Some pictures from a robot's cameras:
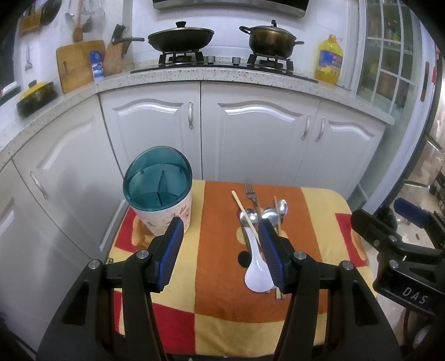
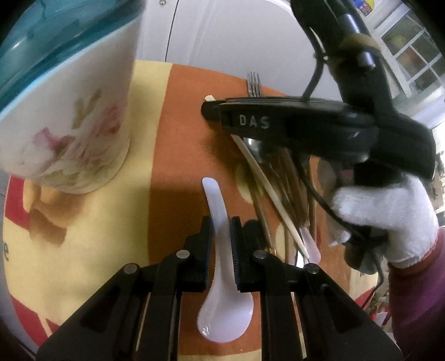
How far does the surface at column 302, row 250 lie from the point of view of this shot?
approximately 147 millimeters

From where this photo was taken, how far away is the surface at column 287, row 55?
approximately 379 millimeters

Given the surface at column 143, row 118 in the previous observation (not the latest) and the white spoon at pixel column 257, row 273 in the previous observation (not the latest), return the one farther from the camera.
the surface at column 143, row 118 in the previous observation (not the latest)

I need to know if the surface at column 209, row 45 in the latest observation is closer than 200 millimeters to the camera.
no

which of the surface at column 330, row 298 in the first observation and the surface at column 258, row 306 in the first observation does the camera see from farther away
the surface at column 258, row 306 in the first observation

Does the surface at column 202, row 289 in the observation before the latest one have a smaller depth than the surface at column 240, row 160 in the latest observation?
no

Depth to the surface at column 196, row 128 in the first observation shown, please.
approximately 645 millimeters

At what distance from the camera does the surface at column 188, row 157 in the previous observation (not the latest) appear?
approximately 743 millimeters

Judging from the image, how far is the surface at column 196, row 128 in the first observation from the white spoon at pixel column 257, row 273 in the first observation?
approximately 555 millimeters

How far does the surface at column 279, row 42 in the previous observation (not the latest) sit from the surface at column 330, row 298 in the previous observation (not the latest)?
approximately 866 millimeters

